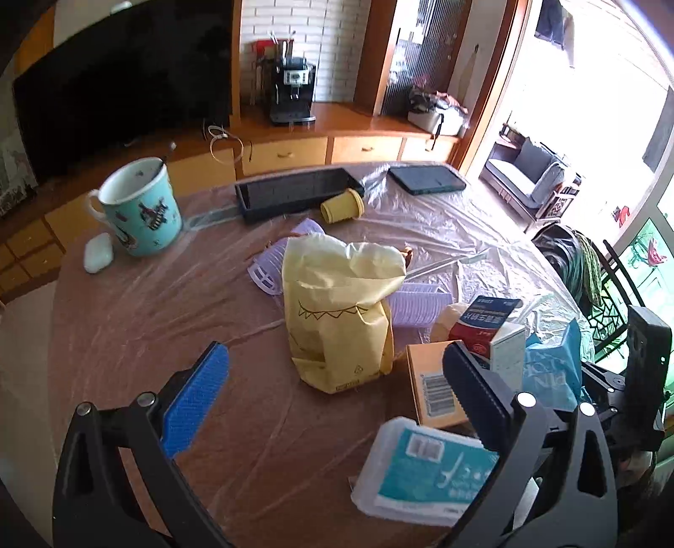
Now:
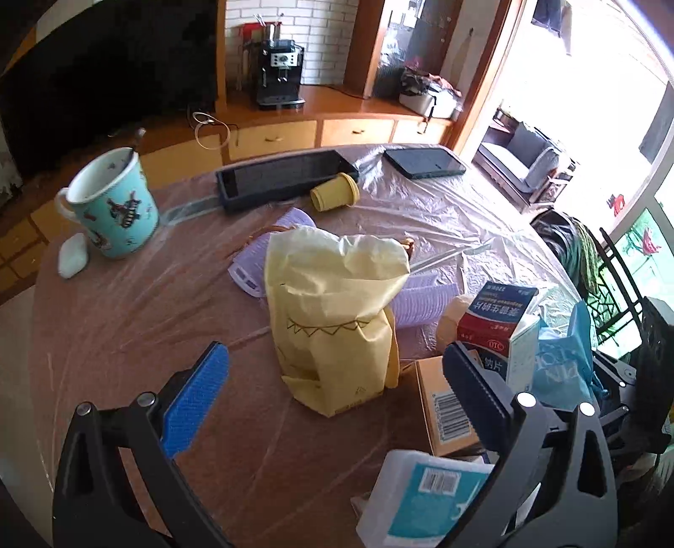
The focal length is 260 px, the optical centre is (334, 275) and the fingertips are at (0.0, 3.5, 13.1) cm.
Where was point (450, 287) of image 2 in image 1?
[445, 296]
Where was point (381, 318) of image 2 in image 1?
[379, 309]
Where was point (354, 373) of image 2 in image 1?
[352, 354]
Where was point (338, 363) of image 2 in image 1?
[340, 345]
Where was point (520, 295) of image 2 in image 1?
[505, 306]
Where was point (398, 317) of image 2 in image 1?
[395, 315]
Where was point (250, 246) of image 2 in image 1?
[269, 250]
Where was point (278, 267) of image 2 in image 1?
[294, 266]
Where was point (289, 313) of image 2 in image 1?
[301, 303]
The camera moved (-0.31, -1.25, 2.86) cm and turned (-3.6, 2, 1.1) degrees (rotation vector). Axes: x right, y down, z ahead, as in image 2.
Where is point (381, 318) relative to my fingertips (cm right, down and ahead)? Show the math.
Match in image 1: (379, 309)
Lens distortion: small
With the camera's turn undone = (379, 309) rotated by (3.6, -2, -1.1) degrees = (370, 292)
Disparity in y = 292 - 318 = -26 px
Pixels from centre = 292 - 275 = 17 px
Depth = (focal length * move down - pixels from centre * move ahead) / disparity = (260 * (-1.25) - 17 * 2.86) / (-26) = (-325 - 48.62) / (-26) = -373.62 / (-26) = 14.4 cm
Right of the camera = (x - centre x) * depth / focal length = (381 - 334) * 14.4 / 260 = 2.6 cm
Down from the camera = (y - centre y) * depth / focal length = (318 - 275) * 14.4 / 260 = 2.4 cm
From the fingertips = (right, down, depth) - fingertips = (2.6, 2.4, 14.4) - (0.0, 3.5, 13.1) = (2.6, -1.1, 1.3) cm
Between the fingers? no
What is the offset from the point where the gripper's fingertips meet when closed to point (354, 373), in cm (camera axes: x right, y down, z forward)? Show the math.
Match in image 1: (352, 354)
Lens distortion: small
With the camera's turn undone = (352, 354) rotated by (3.6, -2, -1.1) degrees = (344, 336)
Disparity in y = 336 - 373 = -37 px
Pixels from centre = 336 - 275 = 61 px
Depth = (focal length * move down - pixels from centre * move ahead) / disparity = (260 * (-1.25) - 61 * 2.86) / (-37) = (-325 - 174.46) / (-37) = -499.46 / (-37) = 13.5 cm
Right of the camera ≈ 1.1 cm
Down from the camera ≈ 5.4 cm
From the fingertips = (right, down, depth) - fingertips = (1.1, 5.4, 13.5) - (0.0, 3.5, 13.1) = (1.1, 1.9, 0.4) cm
Between the fingers? no
